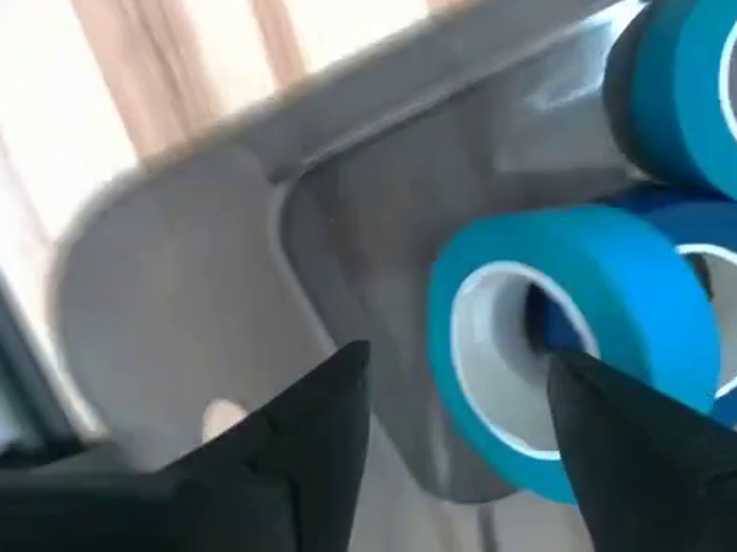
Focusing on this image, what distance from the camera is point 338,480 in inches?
3.12

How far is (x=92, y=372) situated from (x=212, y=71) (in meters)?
0.101

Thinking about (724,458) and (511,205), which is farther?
(511,205)

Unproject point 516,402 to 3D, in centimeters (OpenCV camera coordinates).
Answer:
(3.6, 3.1, 13.2)

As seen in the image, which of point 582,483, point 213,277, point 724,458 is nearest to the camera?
point 724,458

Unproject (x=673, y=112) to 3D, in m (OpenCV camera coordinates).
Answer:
(0.066, -0.035, 0.114)

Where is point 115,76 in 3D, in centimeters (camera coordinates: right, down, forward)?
(-6.8, -5.4, 15.3)

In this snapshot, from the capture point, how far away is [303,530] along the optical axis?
6.4 cm

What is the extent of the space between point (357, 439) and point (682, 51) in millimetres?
101

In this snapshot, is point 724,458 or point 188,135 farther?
point 188,135

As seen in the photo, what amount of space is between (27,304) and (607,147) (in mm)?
176

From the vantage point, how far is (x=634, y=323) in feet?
0.304

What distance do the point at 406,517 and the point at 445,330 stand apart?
0.083 m

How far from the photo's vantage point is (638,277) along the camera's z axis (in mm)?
97

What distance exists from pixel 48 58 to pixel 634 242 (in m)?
0.155

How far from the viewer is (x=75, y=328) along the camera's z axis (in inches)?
6.94

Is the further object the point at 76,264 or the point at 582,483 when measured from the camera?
the point at 76,264

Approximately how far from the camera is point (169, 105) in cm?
15.4

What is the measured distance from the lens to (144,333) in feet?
0.572

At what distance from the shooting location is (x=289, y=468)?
6.2 centimetres

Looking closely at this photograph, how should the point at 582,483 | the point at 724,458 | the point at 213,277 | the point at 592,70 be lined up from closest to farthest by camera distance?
1. the point at 724,458
2. the point at 582,483
3. the point at 592,70
4. the point at 213,277

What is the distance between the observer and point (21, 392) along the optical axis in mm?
185

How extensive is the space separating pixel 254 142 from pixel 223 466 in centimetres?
11.0
